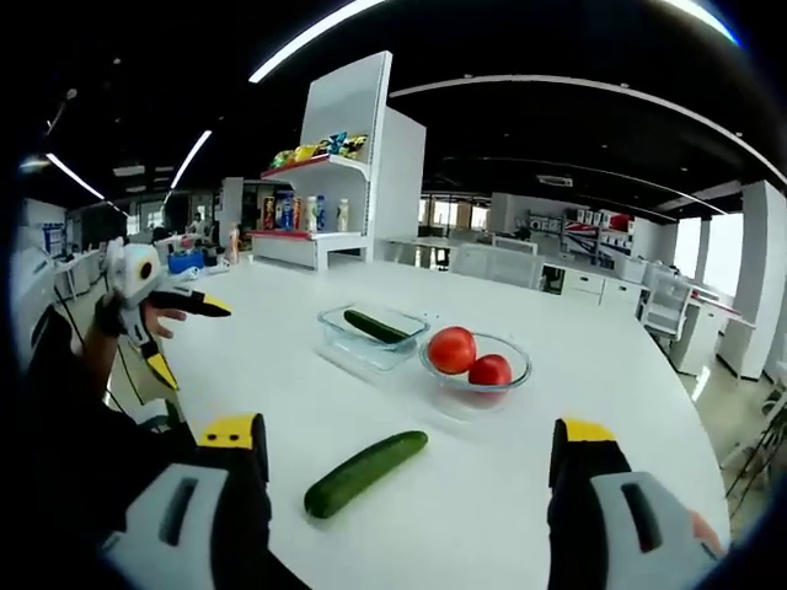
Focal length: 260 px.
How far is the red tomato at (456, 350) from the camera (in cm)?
37.4
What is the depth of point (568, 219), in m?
6.541
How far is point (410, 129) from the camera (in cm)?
311.7
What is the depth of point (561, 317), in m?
0.740
